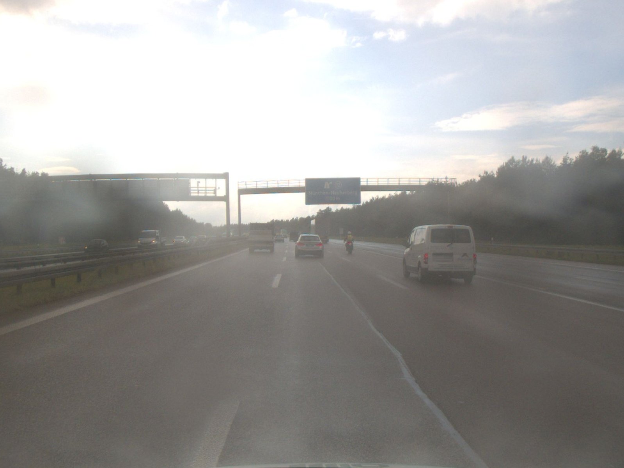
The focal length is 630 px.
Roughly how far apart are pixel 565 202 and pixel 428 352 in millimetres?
75505

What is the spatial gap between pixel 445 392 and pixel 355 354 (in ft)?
6.24

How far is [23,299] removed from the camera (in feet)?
42.5

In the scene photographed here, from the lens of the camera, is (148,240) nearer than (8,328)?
No

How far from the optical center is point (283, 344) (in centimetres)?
870

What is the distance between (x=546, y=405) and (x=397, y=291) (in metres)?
13.1

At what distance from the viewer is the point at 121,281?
19.2 metres

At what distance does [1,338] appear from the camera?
8951 millimetres

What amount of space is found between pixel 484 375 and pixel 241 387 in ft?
8.51

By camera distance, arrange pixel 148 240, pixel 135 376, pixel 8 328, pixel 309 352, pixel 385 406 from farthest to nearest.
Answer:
pixel 148 240 → pixel 8 328 → pixel 309 352 → pixel 135 376 → pixel 385 406

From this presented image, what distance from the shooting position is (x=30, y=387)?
6282 millimetres

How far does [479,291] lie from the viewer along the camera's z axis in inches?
735

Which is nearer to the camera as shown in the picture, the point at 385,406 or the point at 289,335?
the point at 385,406

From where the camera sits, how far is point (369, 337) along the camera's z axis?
30.1ft

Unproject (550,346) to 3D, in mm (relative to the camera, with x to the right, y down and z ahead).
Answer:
(3297, 1484, 8749)

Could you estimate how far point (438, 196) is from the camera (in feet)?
61.1

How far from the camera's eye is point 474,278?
18726 millimetres

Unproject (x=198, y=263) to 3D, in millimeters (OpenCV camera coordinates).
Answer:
(-5675, 1396, 31490)

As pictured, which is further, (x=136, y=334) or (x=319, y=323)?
(x=319, y=323)

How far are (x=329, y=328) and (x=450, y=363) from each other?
312 centimetres

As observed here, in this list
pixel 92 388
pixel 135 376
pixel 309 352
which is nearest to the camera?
pixel 92 388

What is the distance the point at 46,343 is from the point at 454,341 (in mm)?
5780

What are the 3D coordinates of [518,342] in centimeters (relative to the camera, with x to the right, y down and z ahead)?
(288, 145, 883)
